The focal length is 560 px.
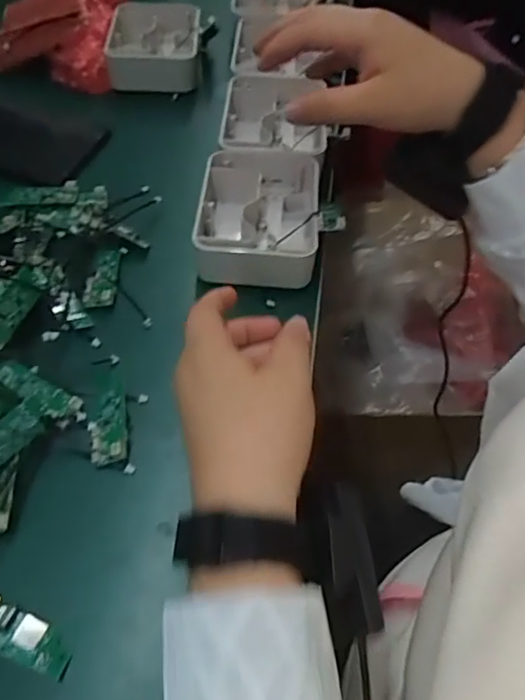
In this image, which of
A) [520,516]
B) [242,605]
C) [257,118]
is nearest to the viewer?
[242,605]

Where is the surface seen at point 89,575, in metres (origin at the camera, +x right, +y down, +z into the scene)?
(-0.104, 0.135, 0.335)

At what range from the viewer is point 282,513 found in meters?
0.249

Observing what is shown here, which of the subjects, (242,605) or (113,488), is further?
(113,488)

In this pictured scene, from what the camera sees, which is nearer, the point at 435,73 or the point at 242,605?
the point at 242,605

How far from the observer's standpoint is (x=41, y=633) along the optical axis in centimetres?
31.2

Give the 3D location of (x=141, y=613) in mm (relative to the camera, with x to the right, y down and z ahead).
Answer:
(-71, 153, 327)

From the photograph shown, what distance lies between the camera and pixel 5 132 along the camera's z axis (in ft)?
1.789

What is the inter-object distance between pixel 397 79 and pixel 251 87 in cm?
25.6

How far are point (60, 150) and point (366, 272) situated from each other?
41.7 centimetres

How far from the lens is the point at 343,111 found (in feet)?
1.199

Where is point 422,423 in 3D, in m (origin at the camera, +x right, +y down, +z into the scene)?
(0.182, 0.083, 0.647)

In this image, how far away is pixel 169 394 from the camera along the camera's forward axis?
40.6 centimetres

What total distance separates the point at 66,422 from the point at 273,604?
0.215 metres

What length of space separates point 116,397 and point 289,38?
27.6cm

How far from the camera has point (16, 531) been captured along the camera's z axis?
0.347 metres

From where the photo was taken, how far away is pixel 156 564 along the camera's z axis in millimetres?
342

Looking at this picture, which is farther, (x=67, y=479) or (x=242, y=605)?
(x=67, y=479)

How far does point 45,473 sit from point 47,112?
395 millimetres

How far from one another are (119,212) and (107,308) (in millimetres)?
102

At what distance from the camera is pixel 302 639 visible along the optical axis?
0.227 metres

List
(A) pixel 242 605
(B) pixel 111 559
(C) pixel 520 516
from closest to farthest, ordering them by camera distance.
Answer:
(A) pixel 242 605, (C) pixel 520 516, (B) pixel 111 559

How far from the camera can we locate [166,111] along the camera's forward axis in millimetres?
605
